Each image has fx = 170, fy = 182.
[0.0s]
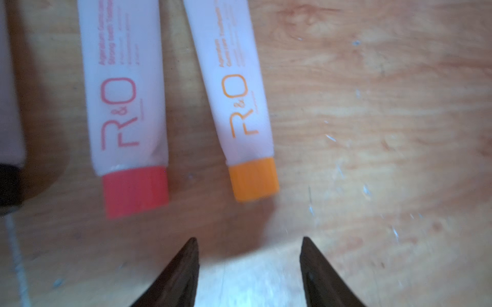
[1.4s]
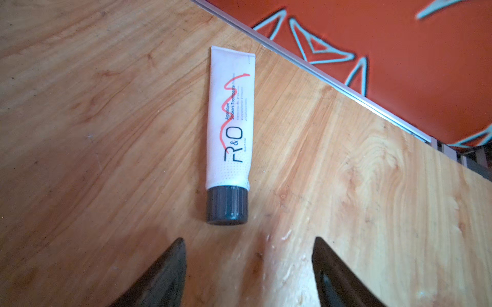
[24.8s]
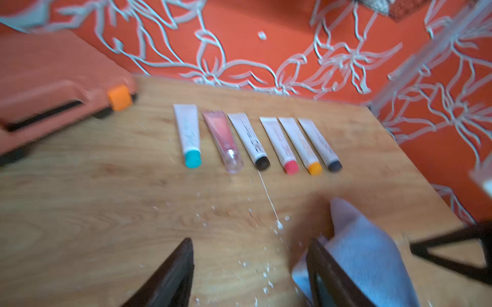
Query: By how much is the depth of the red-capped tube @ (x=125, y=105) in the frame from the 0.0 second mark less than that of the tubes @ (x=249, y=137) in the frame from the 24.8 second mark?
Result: 311 mm
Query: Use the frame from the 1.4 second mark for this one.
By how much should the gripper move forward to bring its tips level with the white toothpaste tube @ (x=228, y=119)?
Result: roughly 74 mm
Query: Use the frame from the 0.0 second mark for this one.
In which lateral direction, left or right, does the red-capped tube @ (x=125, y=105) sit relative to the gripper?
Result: left
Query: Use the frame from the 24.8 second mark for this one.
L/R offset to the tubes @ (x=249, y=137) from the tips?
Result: 6 mm right
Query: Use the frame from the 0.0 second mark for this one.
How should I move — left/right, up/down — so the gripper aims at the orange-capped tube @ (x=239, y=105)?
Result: 4 mm left / 65 mm up
